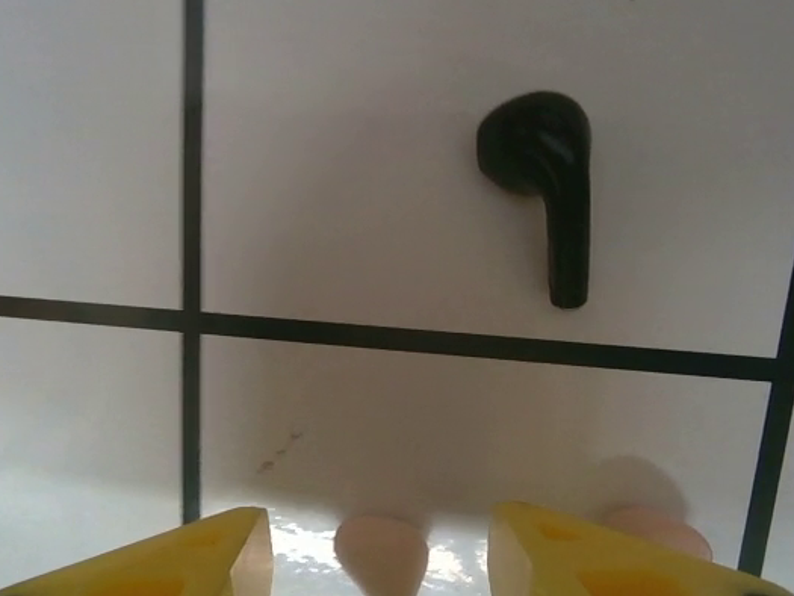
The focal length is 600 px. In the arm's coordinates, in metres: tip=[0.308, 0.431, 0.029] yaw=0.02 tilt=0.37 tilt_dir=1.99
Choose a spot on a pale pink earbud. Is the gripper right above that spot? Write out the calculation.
Pale pink earbud: at (383, 558)
Where the gripper would land: (389, 497)
Gap right in the picture ≈ -0.001 m
Gap up in the picture ≈ -0.011 m
Picture right, in the arm's axes = (cos(yaw), sin(yaw)) = (cos(0.02), sin(0.02)) = (1.000, 0.020)
Picture up, in the arm's axes = (-sin(yaw), cos(yaw)) = (-0.020, 1.000)
Move = gap right × picture right + gap up × picture up = -0.001 × (1.000, 0.020) + (-0.011) × (-0.020, 1.000) = (-0.001, -0.011) m
Target = tip + move = (0.308, 0.431) + (-0.001, -0.011) = (0.307, 0.420) m
Length of the move = √((-0.001)² + (-0.011)²) = 0.011 m
Lined up (within 0.02 m)? 0.011 < 0.02, so yes
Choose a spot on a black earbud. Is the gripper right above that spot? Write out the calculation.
Black earbud: at (567, 203)
Where the gripper would land: (389, 497)
Gap right in the picture ≈ 0.027 m
Gap up in the picture ≈ 0.050 m
Picture right, in the arm's axes = (cos(yaw), sin(yaw)) = (cos(0.02), sin(0.02)) = (1.000, 0.020)
Picture up, in the arm's axes = (-sin(yaw), cos(yaw)) = (-0.020, 1.000)
Move = gap right × picture right + gap up × picture up = 0.027 × (1.000, 0.020) + 0.050 × (-0.020, 1.000) = (0.026, 0.051) m
Target = tip + move = (0.308, 0.431) + (0.026, 0.051) = (0.334, 0.482) m
Length of the move = √(0.026² + 0.051²) = 0.057 m
Lined up (within 0.02 m)? 0.057 ≥ 0.02, so no
